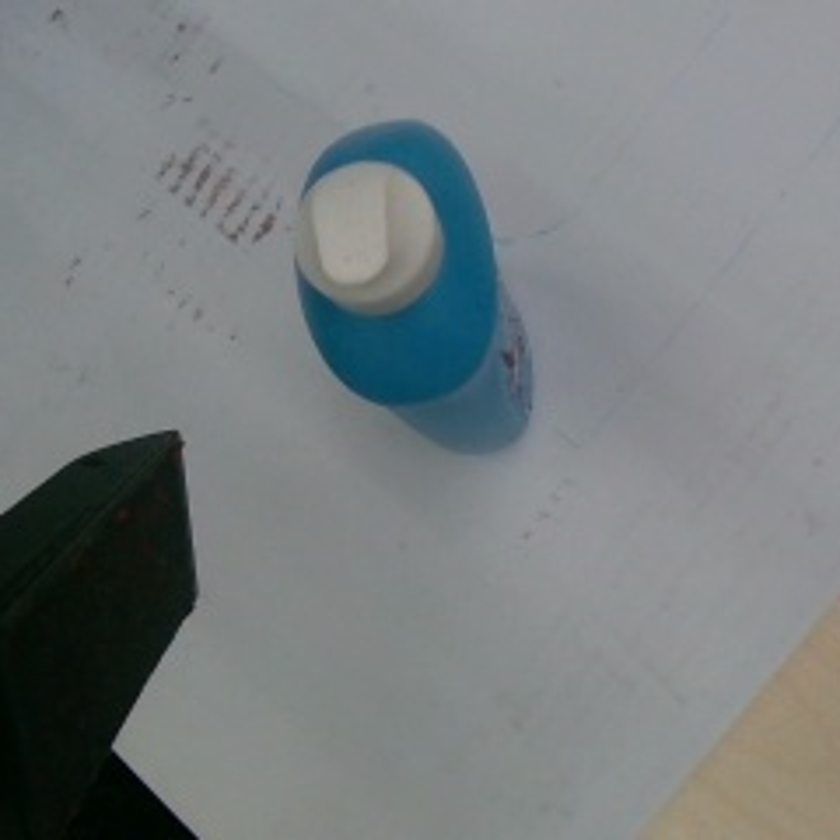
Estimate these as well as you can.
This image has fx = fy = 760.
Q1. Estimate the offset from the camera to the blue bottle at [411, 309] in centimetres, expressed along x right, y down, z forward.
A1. [-1.1, -2.5, 17.8]

